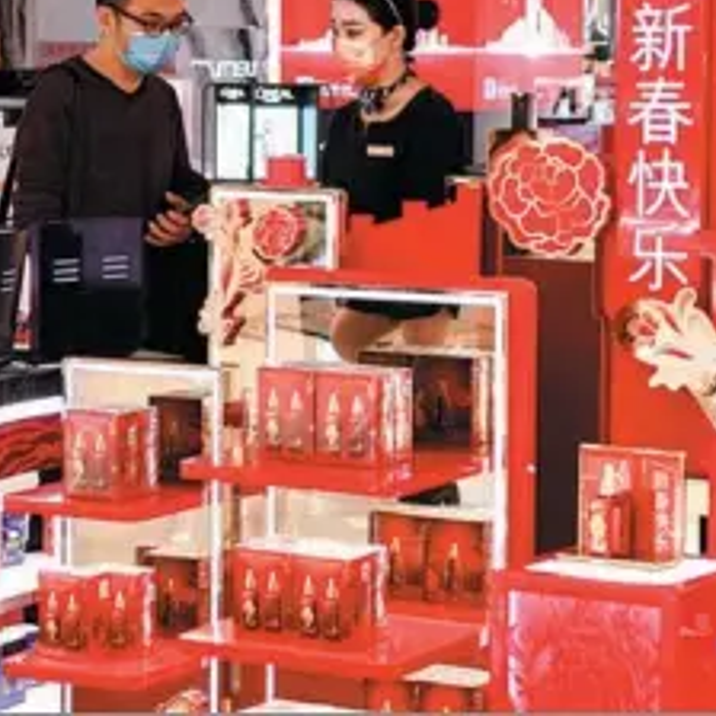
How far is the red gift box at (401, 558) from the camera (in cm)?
497.3
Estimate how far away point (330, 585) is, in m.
4.695
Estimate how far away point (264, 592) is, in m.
4.777
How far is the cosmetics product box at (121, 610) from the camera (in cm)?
485.2
